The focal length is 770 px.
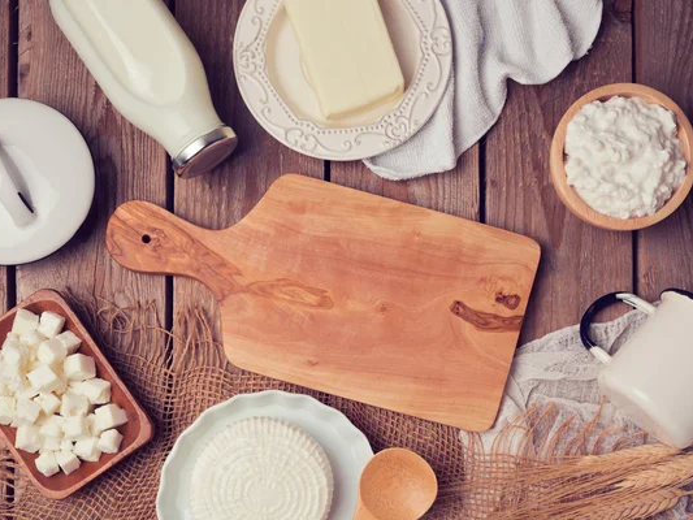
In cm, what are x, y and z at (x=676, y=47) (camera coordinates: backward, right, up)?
(-102, 43, 28)

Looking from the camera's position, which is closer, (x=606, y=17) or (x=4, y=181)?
(x=4, y=181)

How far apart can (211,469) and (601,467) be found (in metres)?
0.46

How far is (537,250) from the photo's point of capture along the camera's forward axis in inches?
38.3

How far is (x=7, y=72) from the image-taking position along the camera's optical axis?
1004 mm

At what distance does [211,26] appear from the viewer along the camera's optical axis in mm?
999

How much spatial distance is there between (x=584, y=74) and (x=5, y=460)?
2.92 ft

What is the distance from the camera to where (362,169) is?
99 centimetres

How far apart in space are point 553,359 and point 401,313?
200mm

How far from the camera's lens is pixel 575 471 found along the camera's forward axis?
920 mm

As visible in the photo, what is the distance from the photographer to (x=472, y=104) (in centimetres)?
98

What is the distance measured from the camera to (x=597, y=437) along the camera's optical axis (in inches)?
38.0

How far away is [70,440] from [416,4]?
26.7 inches

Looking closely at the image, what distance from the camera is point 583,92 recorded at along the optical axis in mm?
1011

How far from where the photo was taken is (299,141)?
3.11ft

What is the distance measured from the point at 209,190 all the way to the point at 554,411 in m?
0.52

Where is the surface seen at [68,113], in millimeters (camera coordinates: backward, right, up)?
(-996, -362, 190)

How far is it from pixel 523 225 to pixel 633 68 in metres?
0.26

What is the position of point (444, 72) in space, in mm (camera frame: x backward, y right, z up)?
(-958, 121, 233)
